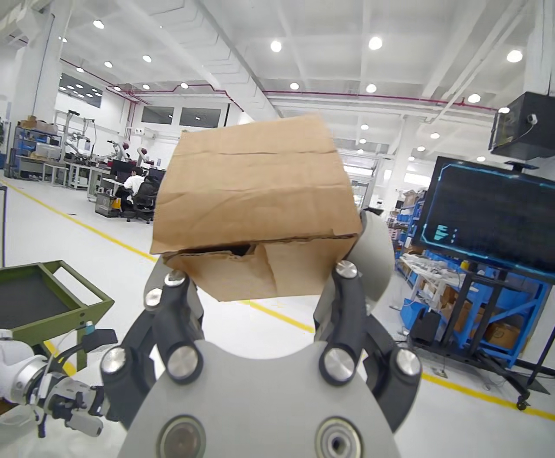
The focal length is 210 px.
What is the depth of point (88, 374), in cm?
54.4
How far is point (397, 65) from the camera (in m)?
3.557
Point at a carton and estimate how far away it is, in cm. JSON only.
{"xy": [255, 209], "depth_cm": 8.2}
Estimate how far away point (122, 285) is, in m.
2.133
